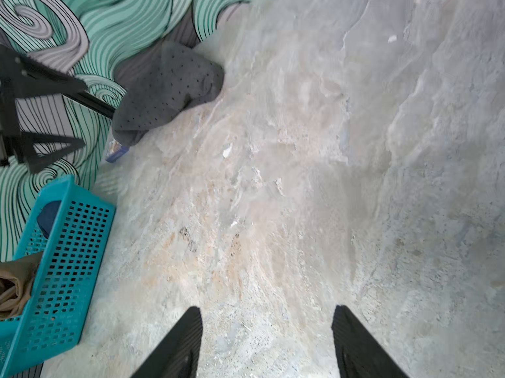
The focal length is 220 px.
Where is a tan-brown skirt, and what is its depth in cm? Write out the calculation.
Position in the image: (3, 287)
Edge pixels: (3, 262), (18, 315)
Apparent size = √((18 - 3)² + (315 - 262)²) = 55 px
Physical size ≈ 8.8 cm
Depth = focal length · physical size / apparent size = 220 · 8.8 / 55 = 35.2 cm
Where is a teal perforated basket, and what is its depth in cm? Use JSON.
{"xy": [67, 270], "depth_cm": 41.6}
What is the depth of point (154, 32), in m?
0.519
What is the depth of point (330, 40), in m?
0.295
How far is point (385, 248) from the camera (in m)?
0.190
